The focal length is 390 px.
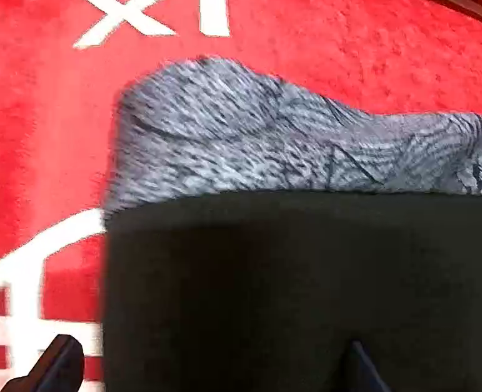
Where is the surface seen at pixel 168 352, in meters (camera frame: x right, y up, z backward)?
(-0.018, -0.040, -0.093)

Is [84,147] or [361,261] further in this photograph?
[84,147]

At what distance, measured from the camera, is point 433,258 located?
115 millimetres

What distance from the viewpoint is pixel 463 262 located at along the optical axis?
0.390 ft

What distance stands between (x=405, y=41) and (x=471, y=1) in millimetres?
196

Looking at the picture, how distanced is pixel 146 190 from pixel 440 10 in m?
0.363

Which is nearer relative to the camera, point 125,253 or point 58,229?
point 125,253

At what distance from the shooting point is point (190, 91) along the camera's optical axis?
4.40 inches

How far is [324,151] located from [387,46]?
209 millimetres

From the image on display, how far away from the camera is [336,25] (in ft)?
0.844

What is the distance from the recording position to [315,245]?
0.339ft

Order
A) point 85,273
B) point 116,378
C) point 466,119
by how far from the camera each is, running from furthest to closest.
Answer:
point 85,273
point 466,119
point 116,378

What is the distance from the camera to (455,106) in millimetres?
263

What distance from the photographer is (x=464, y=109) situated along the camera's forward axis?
26.6cm

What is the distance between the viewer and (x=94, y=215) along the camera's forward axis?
0.183 m

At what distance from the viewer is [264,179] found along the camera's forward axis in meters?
0.101

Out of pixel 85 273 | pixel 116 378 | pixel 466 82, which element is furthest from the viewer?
pixel 466 82

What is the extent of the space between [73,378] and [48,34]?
0.224 m

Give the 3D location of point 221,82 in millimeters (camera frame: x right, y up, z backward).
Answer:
(-5, 34, -114)

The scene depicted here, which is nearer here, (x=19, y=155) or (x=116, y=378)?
(x=116, y=378)

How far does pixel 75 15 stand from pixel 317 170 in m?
0.219

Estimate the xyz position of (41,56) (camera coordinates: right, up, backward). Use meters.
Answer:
(-0.127, 0.094, -0.217)

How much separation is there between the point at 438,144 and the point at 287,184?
0.063 meters
